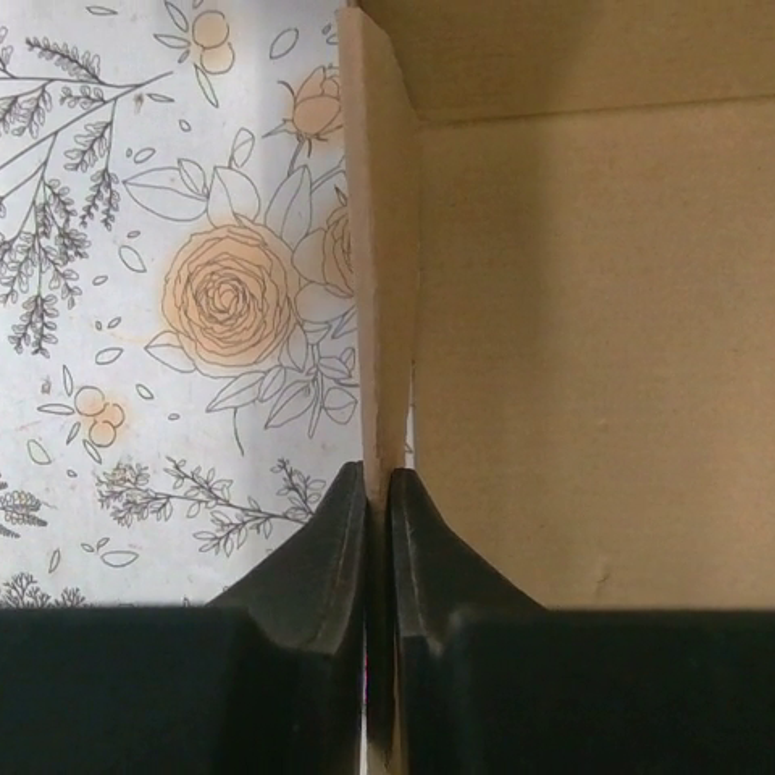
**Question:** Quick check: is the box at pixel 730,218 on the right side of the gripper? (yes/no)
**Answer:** Yes

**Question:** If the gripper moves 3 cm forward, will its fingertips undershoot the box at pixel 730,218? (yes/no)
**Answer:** Yes

